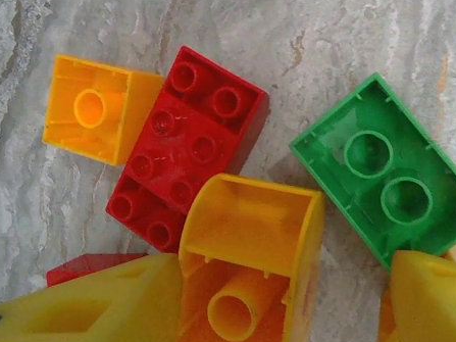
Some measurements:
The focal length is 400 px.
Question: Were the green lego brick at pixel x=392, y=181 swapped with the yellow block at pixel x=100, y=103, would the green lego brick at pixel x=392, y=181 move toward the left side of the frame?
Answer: yes

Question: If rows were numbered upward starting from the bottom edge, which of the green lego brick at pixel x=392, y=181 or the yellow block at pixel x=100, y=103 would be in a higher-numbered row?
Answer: the yellow block

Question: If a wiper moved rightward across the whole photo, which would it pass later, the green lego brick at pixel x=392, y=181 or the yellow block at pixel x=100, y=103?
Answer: the green lego brick

